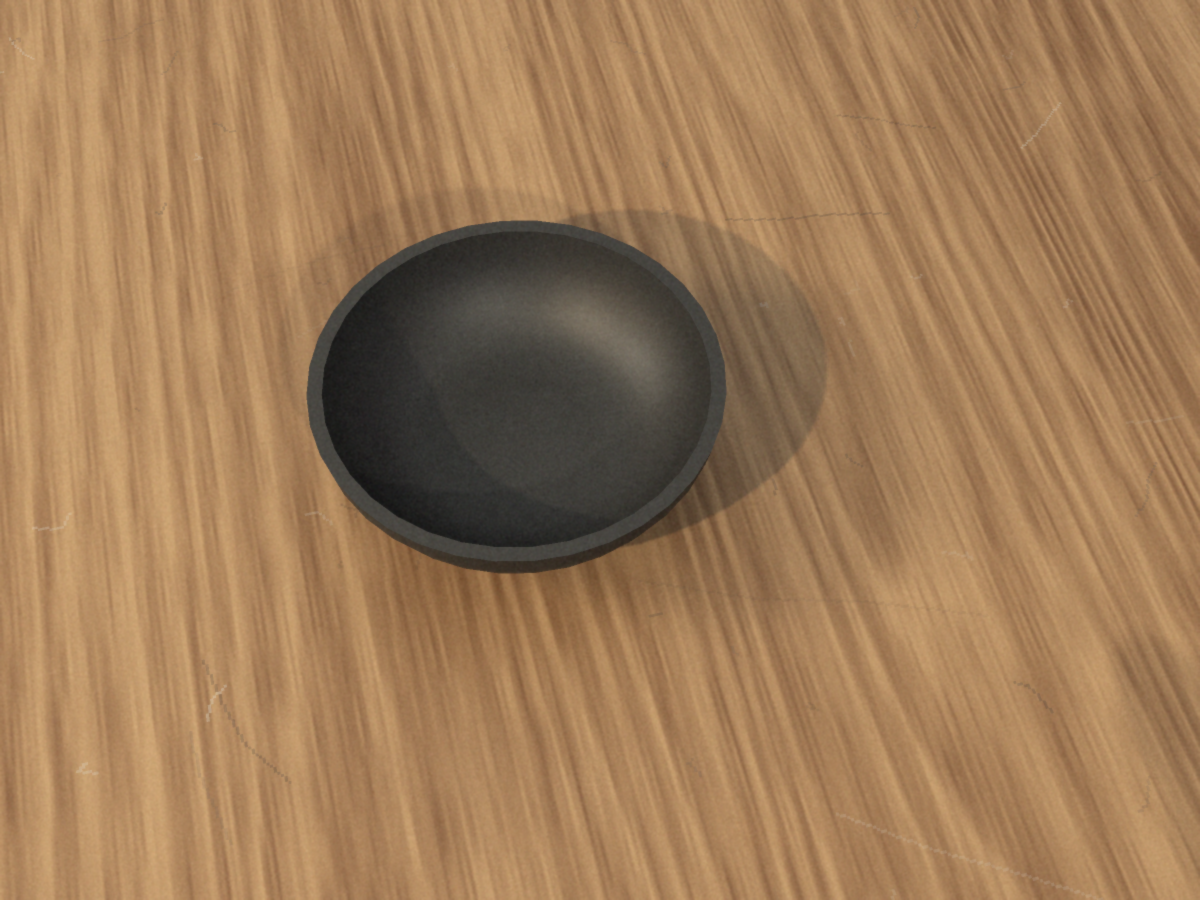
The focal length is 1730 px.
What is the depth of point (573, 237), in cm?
36.2
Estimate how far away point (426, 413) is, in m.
0.363
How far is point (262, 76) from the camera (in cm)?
42.2
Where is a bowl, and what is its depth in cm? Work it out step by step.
Pixel: (516, 395)
Endpoints: (307, 402), (726, 391)
Apparent size = sqrt((726 - 307)^2 + (402 - 391)^2) = 419 px
Physical size ≈ 8.2 cm
Distance = focal length * physical size / apparent size = 1730 * 8.2 / 419 = 33.9 cm
